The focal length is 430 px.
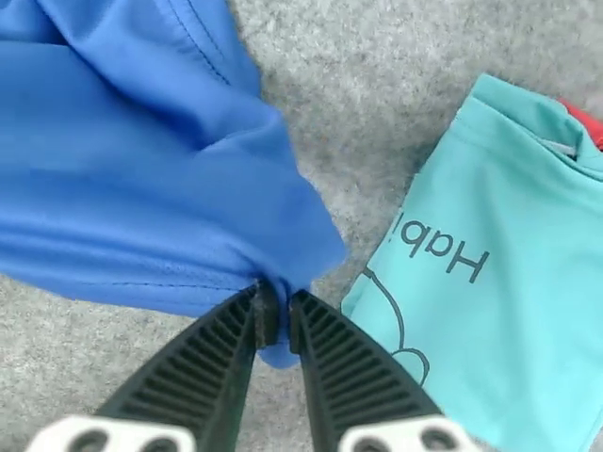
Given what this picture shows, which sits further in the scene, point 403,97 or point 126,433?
point 403,97

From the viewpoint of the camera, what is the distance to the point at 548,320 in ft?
0.721

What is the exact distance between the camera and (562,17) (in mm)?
230

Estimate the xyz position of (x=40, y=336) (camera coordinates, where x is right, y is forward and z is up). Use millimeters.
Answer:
(-144, 240, -64)

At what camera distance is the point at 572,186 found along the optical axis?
20.6 cm

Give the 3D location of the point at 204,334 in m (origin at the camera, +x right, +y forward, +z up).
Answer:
(-0.023, 0.104, -0.027)

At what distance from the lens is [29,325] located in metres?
0.238

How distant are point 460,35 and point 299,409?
234 millimetres

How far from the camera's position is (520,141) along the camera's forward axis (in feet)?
0.653

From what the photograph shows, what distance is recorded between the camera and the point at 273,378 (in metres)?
0.258

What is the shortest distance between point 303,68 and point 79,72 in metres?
0.106

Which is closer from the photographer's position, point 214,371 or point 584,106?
point 214,371

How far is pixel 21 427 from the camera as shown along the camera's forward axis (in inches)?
9.85

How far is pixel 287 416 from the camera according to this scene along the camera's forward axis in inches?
10.42

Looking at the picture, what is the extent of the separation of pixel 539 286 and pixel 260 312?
6.54 inches

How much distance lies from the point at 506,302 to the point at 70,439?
0.691 ft

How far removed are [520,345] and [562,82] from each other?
145 millimetres

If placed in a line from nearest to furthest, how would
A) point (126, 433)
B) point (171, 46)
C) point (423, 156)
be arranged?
point (126, 433) → point (171, 46) → point (423, 156)

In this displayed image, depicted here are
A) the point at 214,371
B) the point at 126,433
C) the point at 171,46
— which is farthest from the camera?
the point at 171,46

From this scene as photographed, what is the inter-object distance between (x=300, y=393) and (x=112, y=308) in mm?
121

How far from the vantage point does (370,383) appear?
0.090 m

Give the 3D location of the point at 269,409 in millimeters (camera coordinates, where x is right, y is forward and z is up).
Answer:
(-17, 262, -114)
